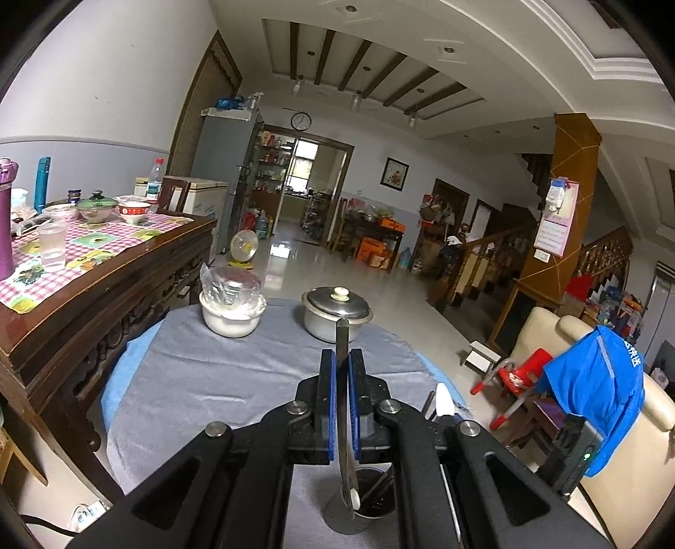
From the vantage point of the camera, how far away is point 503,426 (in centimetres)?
131.8

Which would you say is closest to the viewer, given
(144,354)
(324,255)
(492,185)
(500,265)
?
(144,354)

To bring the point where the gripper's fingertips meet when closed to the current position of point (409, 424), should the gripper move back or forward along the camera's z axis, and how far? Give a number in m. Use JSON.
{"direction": "back", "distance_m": 0.063}

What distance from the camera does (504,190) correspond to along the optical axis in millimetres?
4925

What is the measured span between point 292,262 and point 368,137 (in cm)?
290.6

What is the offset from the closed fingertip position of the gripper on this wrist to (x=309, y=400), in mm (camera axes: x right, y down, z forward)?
(-9, 4, -47)

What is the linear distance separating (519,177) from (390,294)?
427.6cm

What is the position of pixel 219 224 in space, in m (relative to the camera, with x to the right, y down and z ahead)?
(-1.302, -0.727, 2.601)

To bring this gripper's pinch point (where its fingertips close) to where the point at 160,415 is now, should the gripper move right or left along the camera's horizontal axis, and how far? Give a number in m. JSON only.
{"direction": "left", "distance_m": 0.316}

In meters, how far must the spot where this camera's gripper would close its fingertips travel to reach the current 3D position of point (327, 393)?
0.046

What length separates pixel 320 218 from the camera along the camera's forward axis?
5143 mm

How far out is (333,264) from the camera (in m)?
3.985

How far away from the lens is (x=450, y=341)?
8.242ft

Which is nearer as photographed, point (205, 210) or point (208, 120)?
point (205, 210)

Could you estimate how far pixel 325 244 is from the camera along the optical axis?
4948mm

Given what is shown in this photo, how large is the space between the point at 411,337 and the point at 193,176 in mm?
3011

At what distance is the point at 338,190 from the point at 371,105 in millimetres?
1749

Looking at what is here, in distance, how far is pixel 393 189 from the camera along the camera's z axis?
4770mm

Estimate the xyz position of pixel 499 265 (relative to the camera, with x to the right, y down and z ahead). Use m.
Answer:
(2.409, -0.366, 3.297)

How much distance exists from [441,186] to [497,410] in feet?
15.362

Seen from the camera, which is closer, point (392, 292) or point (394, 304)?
point (394, 304)

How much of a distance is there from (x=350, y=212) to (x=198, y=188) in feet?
10.802

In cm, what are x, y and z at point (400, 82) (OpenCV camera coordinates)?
(85.3, -276.2, 256.0)

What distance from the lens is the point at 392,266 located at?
15.471 feet

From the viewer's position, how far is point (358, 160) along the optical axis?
14.650ft

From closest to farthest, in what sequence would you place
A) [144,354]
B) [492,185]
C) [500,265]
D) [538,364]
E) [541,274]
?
[144,354]
[538,364]
[541,274]
[500,265]
[492,185]

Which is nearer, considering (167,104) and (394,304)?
(167,104)
